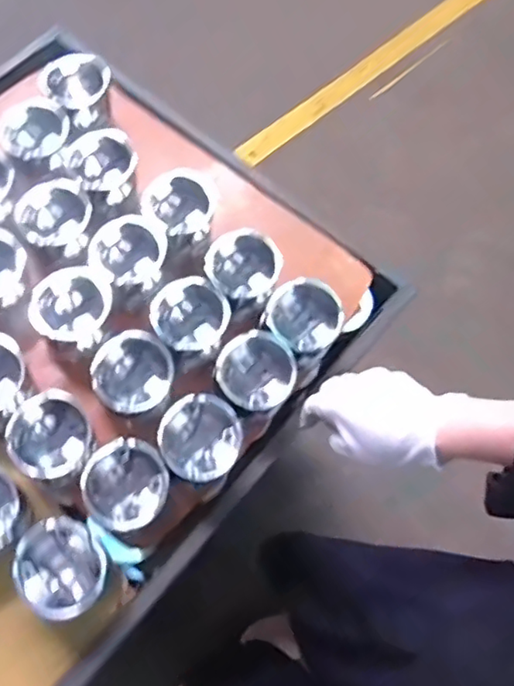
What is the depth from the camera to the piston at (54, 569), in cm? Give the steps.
Edge pixels: (62, 515), (61, 622)
Real size parallel to the image plane ≈ 11.9 cm
Apparent size = √((62 - 61)² + (622 - 515)²) = 107 px
Focal length ≈ 600 px
Depth = focal length × real size / apparent size = 600 × 11.9 / 107 = 66.7 cm
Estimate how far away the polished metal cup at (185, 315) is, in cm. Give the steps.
Edge pixels: (149, 315), (231, 315)
Real size parallel to the image plane ≈ 10.6 cm
Apparent size = 231 - 149 = 82 px
Depth = focal length × real size / apparent size = 600 × 10.6 / 82 = 77.6 cm
